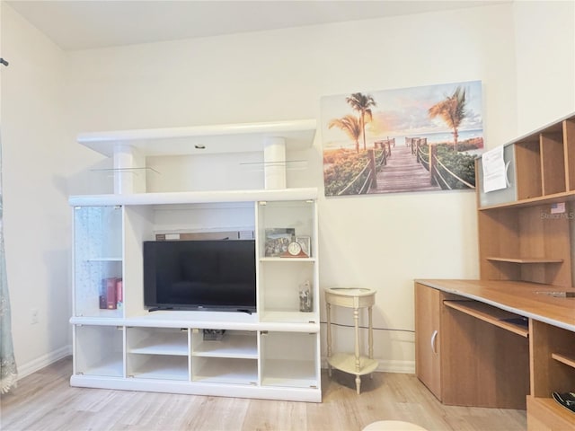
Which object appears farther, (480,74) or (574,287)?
(480,74)

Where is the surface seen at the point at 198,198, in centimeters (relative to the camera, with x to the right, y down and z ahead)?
(-67, -12, 212)

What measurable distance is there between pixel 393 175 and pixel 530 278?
1240 mm

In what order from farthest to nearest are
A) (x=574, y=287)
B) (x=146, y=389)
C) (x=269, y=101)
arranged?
1. (x=269, y=101)
2. (x=146, y=389)
3. (x=574, y=287)

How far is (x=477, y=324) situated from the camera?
1867 millimetres

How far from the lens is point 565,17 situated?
75.2 inches

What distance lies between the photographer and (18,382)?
2252mm

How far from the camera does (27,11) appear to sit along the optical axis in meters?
2.40

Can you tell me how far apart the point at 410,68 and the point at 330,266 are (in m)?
1.87

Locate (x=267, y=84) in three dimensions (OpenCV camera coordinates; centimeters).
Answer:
(-19, -121, 262)

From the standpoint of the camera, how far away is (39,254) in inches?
99.8

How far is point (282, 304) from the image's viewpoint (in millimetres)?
2496

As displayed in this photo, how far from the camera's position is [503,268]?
2180 millimetres

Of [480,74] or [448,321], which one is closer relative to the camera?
[448,321]

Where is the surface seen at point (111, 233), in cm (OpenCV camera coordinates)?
(-149, 16, 241)

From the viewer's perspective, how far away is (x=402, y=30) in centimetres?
249

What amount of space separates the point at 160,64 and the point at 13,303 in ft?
8.04

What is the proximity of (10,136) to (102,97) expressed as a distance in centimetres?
84

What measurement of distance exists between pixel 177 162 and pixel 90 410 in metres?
2.00

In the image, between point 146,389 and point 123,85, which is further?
point 123,85

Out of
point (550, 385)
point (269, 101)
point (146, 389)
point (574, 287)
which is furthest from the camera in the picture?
point (269, 101)

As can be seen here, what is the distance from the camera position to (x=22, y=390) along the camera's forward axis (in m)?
2.14

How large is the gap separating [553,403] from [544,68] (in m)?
2.24
